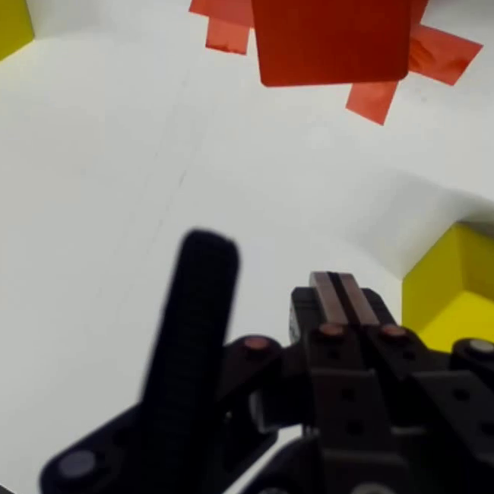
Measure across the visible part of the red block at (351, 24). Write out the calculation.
True span: about 4.8 cm
Endpoints: (255, 28), (408, 22)
Apparent span = sqrt((408 - 255)^2 + (28 - 22)^2) = 153 px
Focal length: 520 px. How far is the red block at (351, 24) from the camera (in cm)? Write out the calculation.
Depth = focal length * true span / apparent span = 520 * 4.8 / 153 = 16.3 cm
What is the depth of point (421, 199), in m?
0.25
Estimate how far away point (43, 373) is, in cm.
44.3
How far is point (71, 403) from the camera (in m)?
0.46
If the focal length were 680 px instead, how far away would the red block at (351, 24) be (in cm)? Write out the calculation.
Depth = focal length * true span / apparent span = 680 * 4.8 / 153 = 21.3 cm
